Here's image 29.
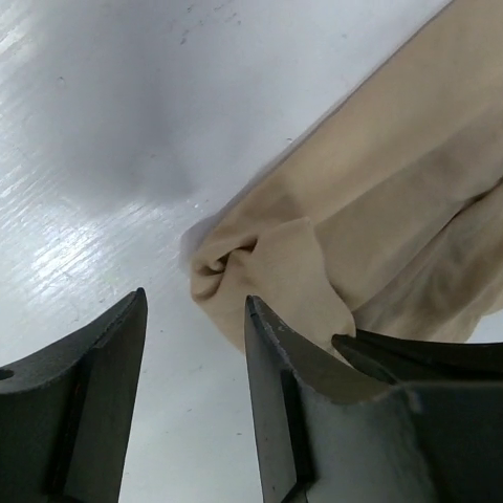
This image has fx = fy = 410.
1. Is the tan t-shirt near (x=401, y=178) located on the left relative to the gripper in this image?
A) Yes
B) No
B
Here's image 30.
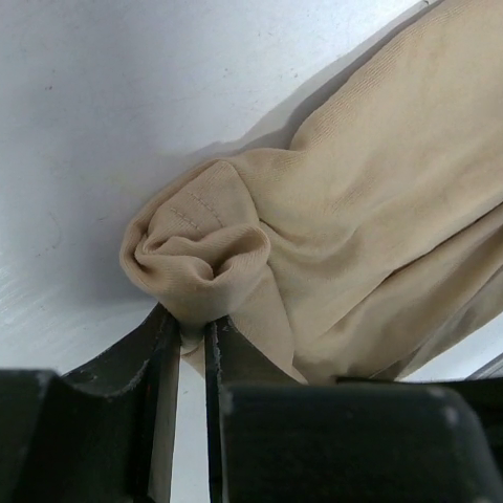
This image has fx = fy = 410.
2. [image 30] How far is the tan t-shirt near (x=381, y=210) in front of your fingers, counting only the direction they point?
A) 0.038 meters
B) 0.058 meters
A
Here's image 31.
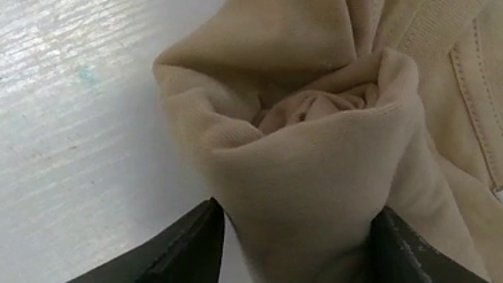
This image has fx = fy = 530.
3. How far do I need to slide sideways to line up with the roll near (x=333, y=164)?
Right 0.010 meters.
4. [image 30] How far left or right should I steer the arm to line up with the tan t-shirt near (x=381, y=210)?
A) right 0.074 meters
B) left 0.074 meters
A
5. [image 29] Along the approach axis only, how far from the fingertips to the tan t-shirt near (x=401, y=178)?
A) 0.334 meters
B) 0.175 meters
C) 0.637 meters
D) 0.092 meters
D
